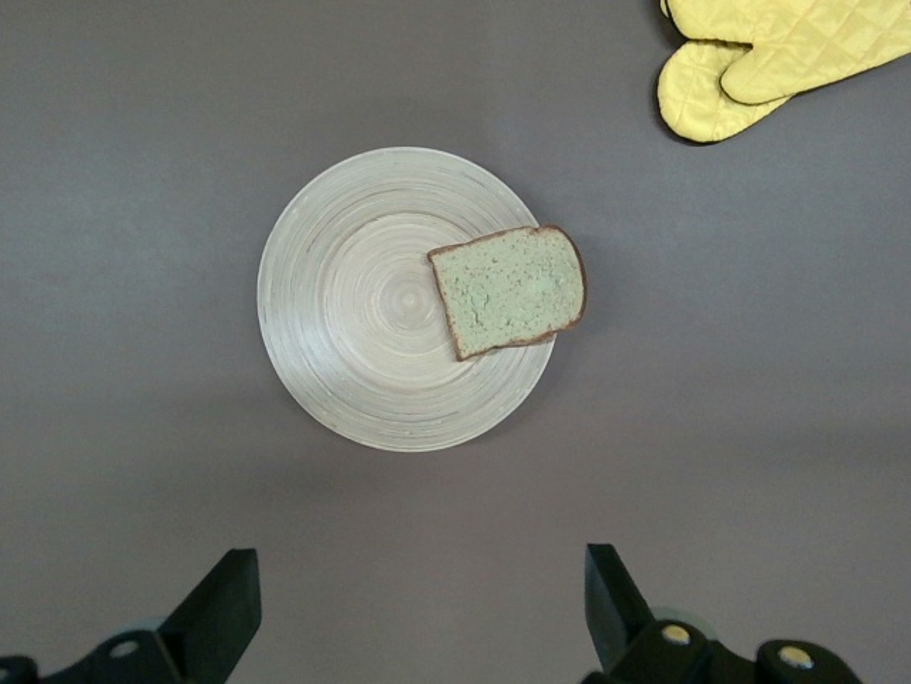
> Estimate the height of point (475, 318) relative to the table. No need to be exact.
It's 4cm up.
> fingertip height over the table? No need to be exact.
The tips are 43cm up.
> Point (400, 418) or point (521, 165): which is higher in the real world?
It's point (400, 418).
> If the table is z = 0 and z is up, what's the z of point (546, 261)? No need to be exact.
Its height is 6cm.
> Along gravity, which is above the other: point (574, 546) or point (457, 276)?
It's point (457, 276).
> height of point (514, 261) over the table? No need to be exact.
Its height is 5cm.
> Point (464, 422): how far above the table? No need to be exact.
It's 3cm up.
